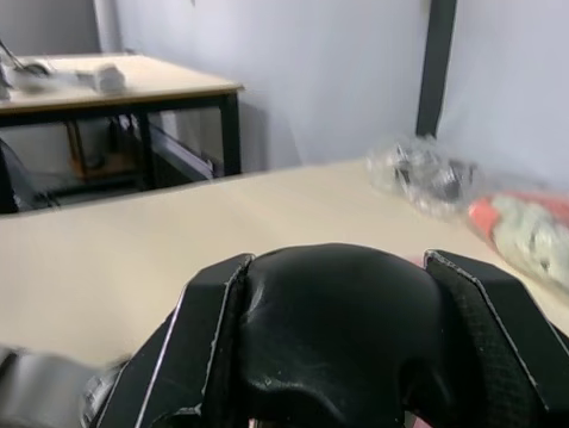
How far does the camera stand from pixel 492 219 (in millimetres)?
643

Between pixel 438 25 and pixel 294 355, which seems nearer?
pixel 294 355

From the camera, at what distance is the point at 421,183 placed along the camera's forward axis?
0.79 metres

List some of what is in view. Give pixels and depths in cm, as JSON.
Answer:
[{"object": "black handle", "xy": [331, 337], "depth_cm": 6.7}]

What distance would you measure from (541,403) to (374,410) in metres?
0.02

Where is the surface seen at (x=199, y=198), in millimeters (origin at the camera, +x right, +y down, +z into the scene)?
(-150, -27, 837)

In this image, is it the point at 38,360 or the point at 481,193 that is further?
the point at 481,193

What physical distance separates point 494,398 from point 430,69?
44.80 inches

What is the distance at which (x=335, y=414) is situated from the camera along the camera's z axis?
6.0 centimetres

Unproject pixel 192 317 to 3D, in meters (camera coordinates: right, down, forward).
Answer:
(-0.014, 0.015, 0.069)

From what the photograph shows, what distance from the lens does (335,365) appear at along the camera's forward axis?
0.211 ft

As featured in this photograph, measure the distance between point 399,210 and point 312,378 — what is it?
738 millimetres

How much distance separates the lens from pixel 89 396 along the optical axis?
0.28 m

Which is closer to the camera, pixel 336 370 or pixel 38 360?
pixel 336 370

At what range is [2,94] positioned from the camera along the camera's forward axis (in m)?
1.42

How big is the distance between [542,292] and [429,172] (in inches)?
11.77

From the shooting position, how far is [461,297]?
7.7cm

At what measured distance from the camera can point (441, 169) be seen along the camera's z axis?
76.8 centimetres
